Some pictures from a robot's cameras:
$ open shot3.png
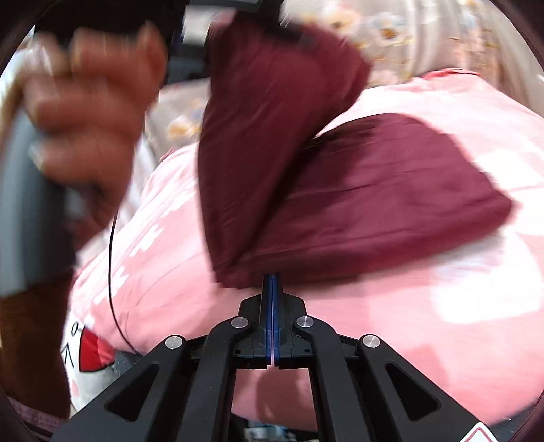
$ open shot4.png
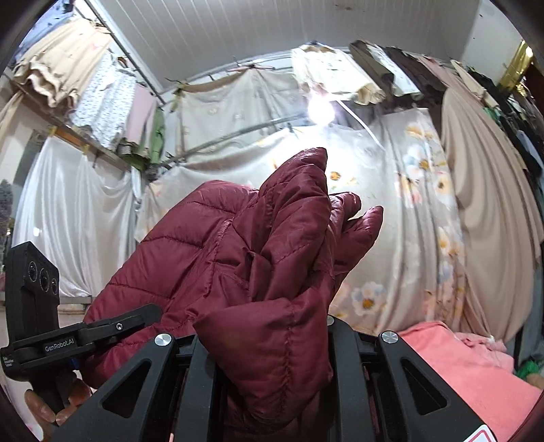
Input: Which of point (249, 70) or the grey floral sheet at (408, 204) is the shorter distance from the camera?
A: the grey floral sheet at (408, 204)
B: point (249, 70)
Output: A
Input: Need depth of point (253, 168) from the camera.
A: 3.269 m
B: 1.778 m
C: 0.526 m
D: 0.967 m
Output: D
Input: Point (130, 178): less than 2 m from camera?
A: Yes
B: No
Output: A
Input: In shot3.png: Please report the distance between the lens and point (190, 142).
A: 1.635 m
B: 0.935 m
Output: B
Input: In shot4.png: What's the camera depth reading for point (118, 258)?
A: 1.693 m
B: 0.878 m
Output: B
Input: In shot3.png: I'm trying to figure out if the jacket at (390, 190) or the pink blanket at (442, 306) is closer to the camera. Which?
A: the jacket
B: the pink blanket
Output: B
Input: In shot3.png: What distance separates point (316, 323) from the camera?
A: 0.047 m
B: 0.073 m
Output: B
